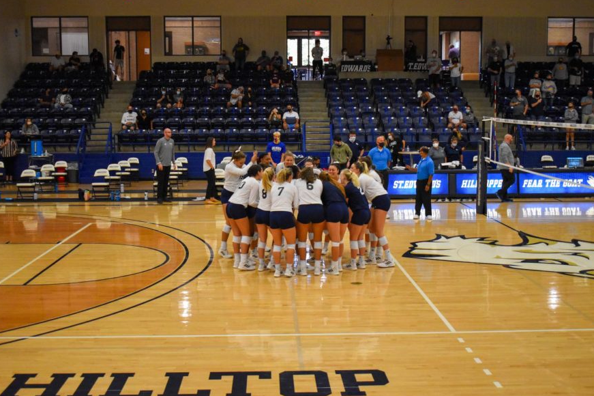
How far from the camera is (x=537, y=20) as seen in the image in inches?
1246

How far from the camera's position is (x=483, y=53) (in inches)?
1238

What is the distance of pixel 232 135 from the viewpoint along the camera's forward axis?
83.1 feet

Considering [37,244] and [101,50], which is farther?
[101,50]

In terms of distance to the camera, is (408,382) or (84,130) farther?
(84,130)

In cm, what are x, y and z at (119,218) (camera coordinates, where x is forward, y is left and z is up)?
(1628, 410, -48)

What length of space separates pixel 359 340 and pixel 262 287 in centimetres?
265

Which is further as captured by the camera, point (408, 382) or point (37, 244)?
point (37, 244)

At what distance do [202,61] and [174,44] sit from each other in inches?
65.6

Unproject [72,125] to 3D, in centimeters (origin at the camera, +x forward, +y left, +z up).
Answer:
(2647, 843, 273)

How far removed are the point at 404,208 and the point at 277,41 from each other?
639 inches

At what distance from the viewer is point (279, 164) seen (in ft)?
43.2

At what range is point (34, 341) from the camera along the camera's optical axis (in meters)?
7.82

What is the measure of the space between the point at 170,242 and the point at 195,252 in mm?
1065

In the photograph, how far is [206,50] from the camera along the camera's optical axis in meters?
31.8

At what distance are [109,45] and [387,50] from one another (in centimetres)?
1254

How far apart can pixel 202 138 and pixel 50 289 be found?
15735 millimetres

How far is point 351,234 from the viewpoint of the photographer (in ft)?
36.0

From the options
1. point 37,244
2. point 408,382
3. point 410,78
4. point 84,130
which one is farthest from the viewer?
point 410,78

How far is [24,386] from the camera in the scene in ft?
21.6

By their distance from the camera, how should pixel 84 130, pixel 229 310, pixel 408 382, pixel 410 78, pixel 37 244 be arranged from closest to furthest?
pixel 408 382, pixel 229 310, pixel 37 244, pixel 84 130, pixel 410 78

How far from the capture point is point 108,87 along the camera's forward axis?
30.1m

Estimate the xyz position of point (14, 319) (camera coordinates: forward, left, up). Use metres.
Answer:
(8.69, 3.48, -1.49)
